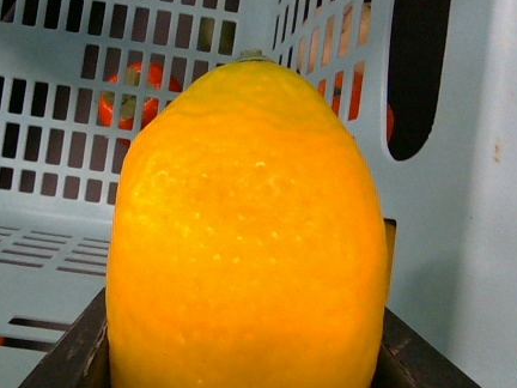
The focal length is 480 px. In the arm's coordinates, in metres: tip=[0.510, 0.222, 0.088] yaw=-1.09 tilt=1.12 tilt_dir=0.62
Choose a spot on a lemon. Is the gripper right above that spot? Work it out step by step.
Lemon: pixel (243, 272)
Spot straight below the gripper: (226, 299)
Offset right in the picture ≈ 0.009 m
Offset up in the picture ≈ -0.009 m (measured parallel to the ground, though from here the point appears above the landing spot)
Picture right, in the arm's axes = (cos(yaw), sin(yaw)) = (cos(-1.09), sin(-1.09)) = (0.462, -0.887)
Picture up, in the arm's axes = (-sin(yaw), cos(yaw)) = (0.887, 0.462)
Move = offset right × picture right + offset up × picture up = 0.009 × (0.462, -0.887) + (-0.009) × (0.887, 0.462) = (-0.004, -0.012) m
Goal = tip + move = (0.510, 0.222) + (-0.004, -0.012) = (0.506, 0.210) m
Distance to move = √((-0.004)² + (-0.012)²) = 0.013 m
Lined up (within 0.02 m)? 0.013 < 0.02, so yes
